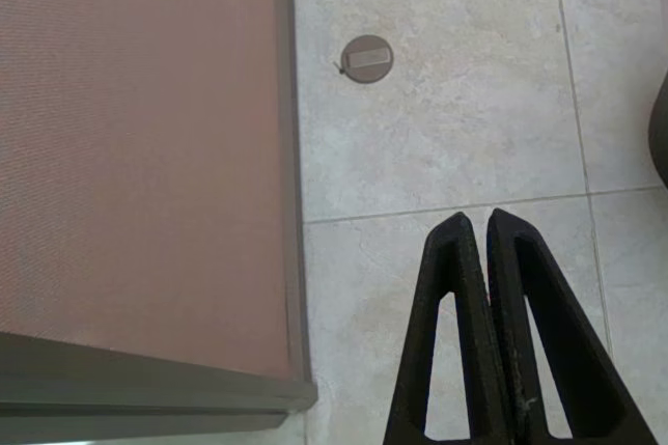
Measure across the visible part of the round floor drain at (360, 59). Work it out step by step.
Physical size ≈ 5.8 cm
Opposite edges: (341, 59), (392, 59)
Size in pixels = 392 − 341 = 51 px
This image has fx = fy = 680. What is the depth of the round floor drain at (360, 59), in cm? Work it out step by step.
Distance = focal length × physical size ÷ size in pixels = 680 × 5.8 ÷ 51 = 77.3 cm
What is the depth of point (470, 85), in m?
0.745
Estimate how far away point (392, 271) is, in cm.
71.0
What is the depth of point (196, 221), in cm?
45.8
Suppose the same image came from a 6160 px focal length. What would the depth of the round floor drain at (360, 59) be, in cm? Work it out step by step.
Distance = focal length × physical size ÷ size in pixels = 6160 × 5.8 ÷ 51 = 700.5 cm
